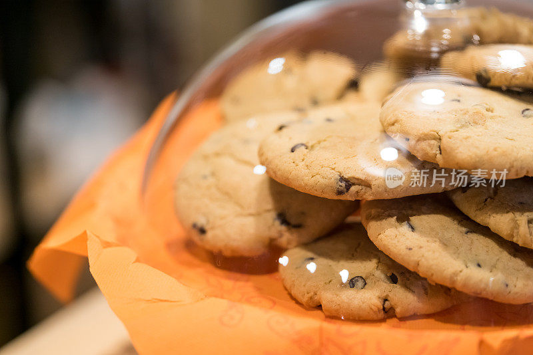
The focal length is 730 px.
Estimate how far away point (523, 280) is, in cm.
29.8
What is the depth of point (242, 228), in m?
0.351
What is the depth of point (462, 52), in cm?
34.6
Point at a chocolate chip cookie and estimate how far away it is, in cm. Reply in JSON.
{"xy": [347, 157], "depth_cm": 31.8}
